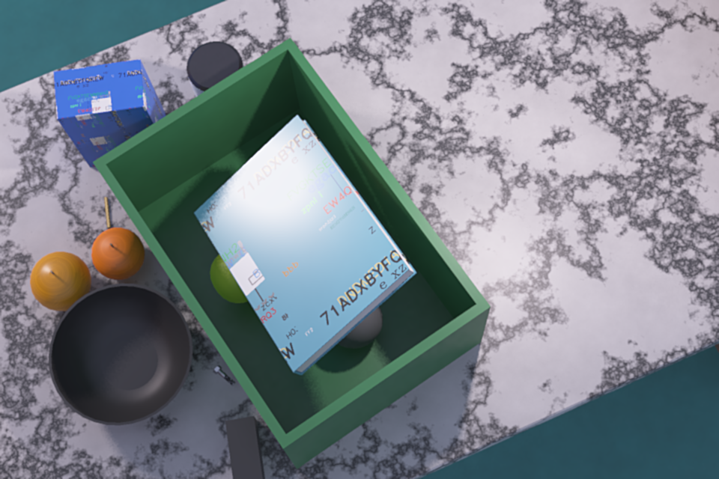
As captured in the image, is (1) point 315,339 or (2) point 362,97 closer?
(1) point 315,339

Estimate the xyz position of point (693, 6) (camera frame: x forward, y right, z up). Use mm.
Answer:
(1587, 423, 296)

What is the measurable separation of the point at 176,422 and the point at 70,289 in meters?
0.197

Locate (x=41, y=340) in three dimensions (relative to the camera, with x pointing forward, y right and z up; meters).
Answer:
(1.487, -0.378, -0.120)

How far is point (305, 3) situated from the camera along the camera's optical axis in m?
1.608

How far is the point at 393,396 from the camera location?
1.412 m

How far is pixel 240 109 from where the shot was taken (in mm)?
1458

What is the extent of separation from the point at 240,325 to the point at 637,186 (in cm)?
50.7

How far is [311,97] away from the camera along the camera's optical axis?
1449 millimetres

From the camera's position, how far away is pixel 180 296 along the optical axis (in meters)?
1.497

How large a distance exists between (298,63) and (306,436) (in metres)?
0.414

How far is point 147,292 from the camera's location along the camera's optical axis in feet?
4.757

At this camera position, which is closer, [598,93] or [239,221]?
[239,221]

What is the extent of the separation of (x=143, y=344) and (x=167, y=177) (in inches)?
7.92

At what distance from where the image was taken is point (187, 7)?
98.63 inches

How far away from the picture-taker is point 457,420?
1.441 metres

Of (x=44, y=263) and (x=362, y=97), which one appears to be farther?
(x=362, y=97)
